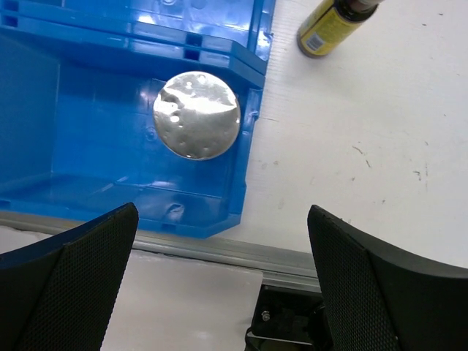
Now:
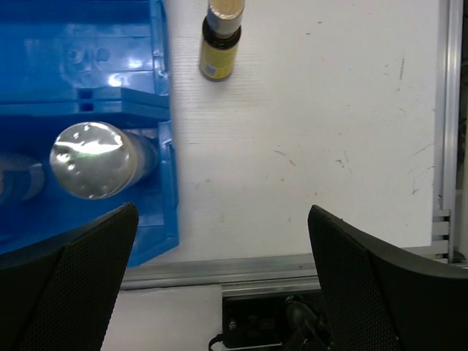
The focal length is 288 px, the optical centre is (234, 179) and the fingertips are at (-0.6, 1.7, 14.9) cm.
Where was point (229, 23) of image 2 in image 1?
out of view
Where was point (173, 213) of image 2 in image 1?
[242, 190]
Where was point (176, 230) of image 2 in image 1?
[241, 208]
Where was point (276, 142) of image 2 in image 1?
[357, 137]
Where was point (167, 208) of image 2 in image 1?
[236, 183]
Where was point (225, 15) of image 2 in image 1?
out of view
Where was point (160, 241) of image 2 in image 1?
[225, 217]
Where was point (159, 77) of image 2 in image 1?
[263, 40]
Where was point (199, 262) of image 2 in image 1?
[252, 245]
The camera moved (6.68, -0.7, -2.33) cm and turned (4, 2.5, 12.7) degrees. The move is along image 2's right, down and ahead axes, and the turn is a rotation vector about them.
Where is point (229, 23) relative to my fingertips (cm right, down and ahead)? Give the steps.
Match in image 1: out of view, so can't triangulate
Depth by eye ≈ 22.3 cm
Right of the camera ≈ -0.3 cm
Down from the camera ≈ -12.3 cm
Offset = (right, down, depth) - fingertips = (-0.3, -12.3, 22.3) - (-0.6, 1.7, 14.9) = (0.3, -14.0, 7.4) cm
Would closing now pinch that exact spot? no
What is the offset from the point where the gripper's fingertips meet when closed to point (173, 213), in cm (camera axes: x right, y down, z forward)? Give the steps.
Match in image 1: (242, 190)
Lens distortion: small
Without the rotation = (242, 190) rotated by (-4, -2.5, -12.7) degrees = (234, 209)
Parallax in x = 234 - 173 = 61 px
Pixels from centre = 234 - 234 = 0 px
Depth = (focal length × move right - pixels from centre × move ahead) / parallax = (288 × 6.68 - 0 × (-2.33)) / 61 = (1923.84 - 0) / 61 = 1923.84 / 61 = 31.5 cm
Right of the camera = (x - centre x) × depth / focal length = (173 - 234) × 31.5 / 288 = -6.7 cm
Down from the camera = (y - centre y) × depth / focal length = (213 - 179) × 31.5 / 288 = 3.7 cm
Offset = (right, down, depth) - fingertips = (-6.7, 3.7, 31.5) - (-0.6, 1.7, 14.9) = (-6.1, 2.0, 16.6) cm
Would closing now pinch that exact spot? no
